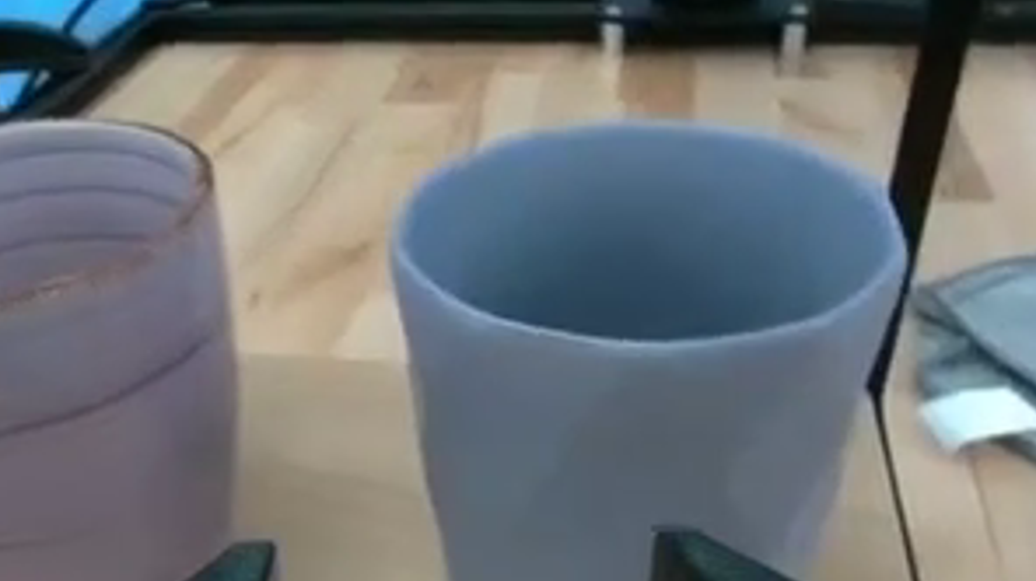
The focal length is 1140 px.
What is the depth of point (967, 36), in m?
0.258
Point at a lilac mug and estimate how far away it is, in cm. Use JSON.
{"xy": [43, 400], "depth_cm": 19.7}
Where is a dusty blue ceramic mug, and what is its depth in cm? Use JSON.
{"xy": [649, 267], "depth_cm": 24.5}
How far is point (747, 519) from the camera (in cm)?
19.3
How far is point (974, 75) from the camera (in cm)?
64.7
